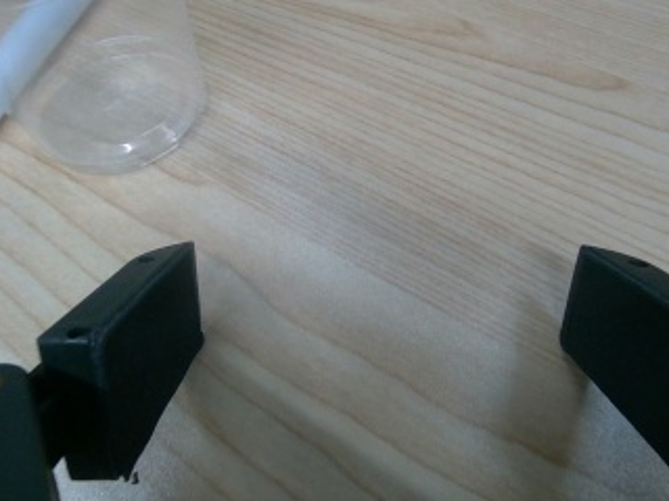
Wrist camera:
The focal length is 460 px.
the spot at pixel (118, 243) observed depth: 4 in
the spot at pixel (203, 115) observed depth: 5 in
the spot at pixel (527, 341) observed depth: 4 in
